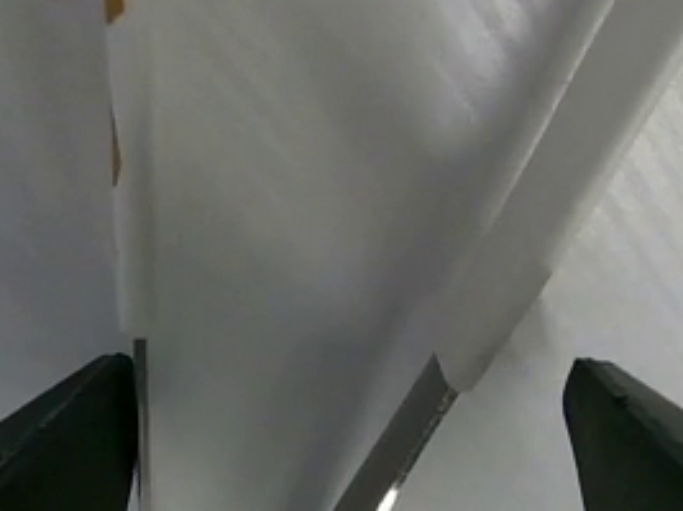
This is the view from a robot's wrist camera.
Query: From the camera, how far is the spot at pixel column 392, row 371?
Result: Approx. 6.2 inches.
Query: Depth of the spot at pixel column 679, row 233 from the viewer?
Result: Approx. 6.0 inches.
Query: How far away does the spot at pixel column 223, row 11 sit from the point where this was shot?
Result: Approx. 5.2 inches.
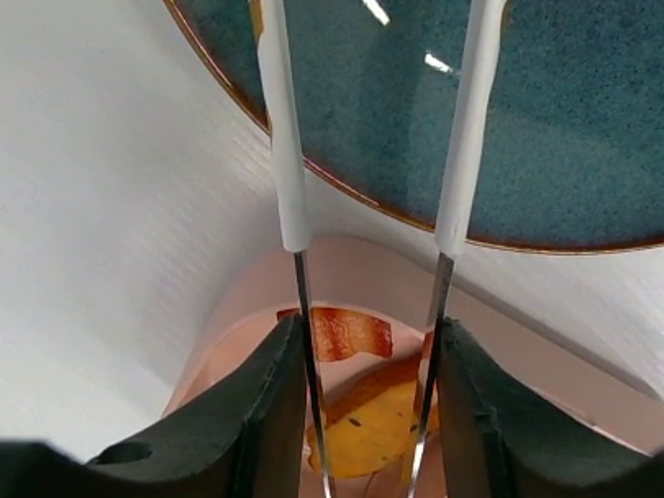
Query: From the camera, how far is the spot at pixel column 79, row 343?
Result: Approx. 9.2 inches.
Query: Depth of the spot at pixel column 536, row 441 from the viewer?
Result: Approx. 3.0 inches.
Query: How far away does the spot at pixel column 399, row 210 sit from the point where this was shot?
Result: Approx. 6.5 inches.
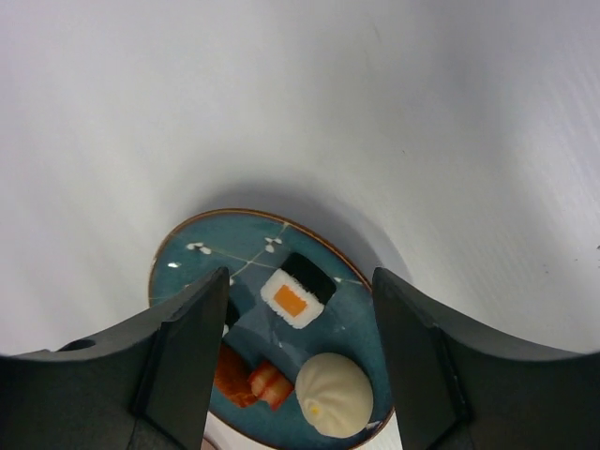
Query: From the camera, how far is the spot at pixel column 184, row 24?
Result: Approx. 9.7 inches.
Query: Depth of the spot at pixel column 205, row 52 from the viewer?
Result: Approx. 9.7 inches.
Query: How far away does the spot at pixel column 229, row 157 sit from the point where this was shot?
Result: Approx. 10.5 inches.
